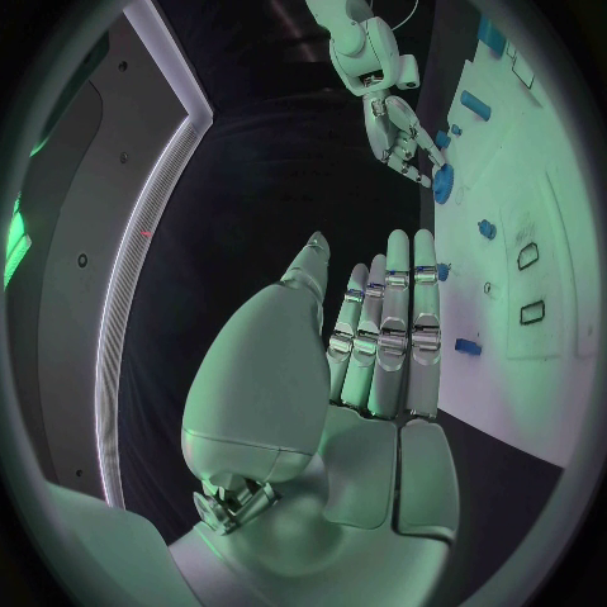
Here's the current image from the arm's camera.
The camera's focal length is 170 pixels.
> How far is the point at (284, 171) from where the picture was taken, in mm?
706 mm.
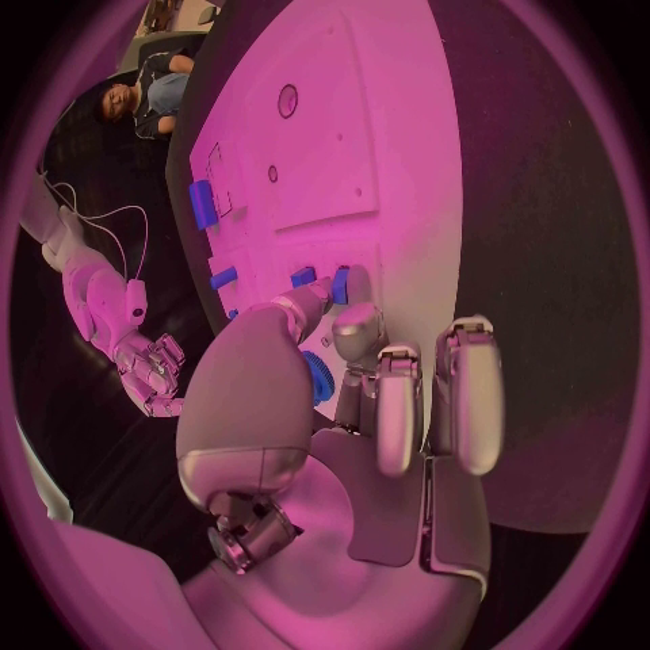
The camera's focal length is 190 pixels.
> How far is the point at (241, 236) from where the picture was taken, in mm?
210 mm.
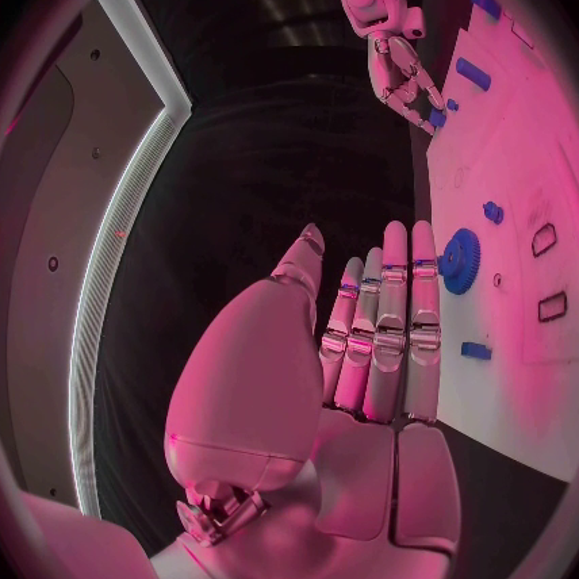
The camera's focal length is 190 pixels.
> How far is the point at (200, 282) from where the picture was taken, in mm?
673 mm.
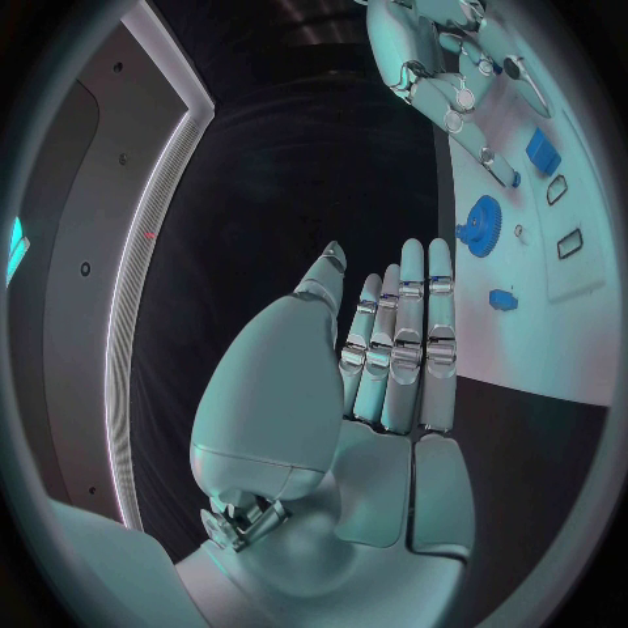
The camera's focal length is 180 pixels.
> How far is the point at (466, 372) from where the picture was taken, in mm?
163 mm.
